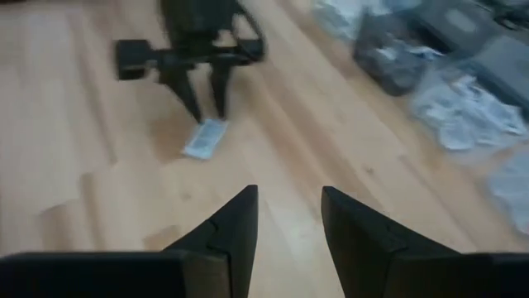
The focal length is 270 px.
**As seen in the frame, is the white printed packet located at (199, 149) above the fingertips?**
Yes.

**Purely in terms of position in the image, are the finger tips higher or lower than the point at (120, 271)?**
Higher.

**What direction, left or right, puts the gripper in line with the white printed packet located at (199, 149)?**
Left.

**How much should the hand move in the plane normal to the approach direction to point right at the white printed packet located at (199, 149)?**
Left: 0.093m / down: 0.064m.

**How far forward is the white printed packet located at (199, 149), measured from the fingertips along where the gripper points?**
0.224m.

